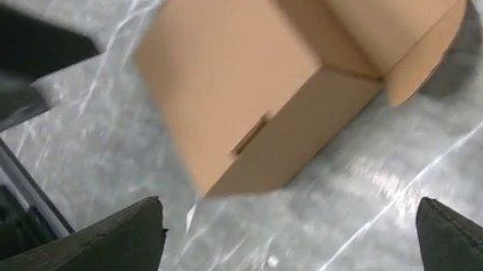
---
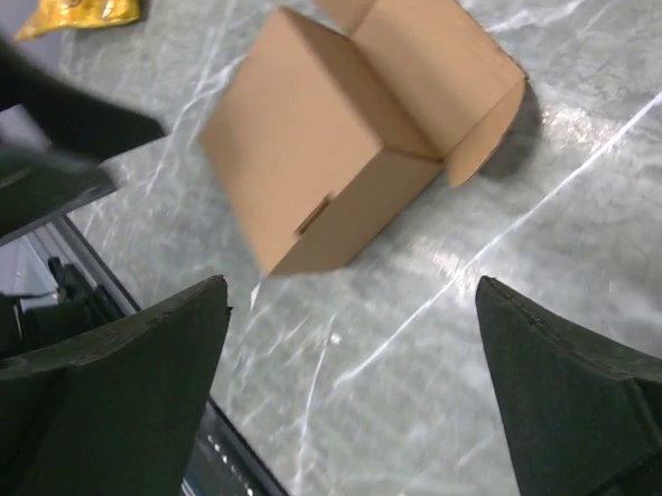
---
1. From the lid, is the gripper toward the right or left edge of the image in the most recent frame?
left
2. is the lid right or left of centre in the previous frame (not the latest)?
right
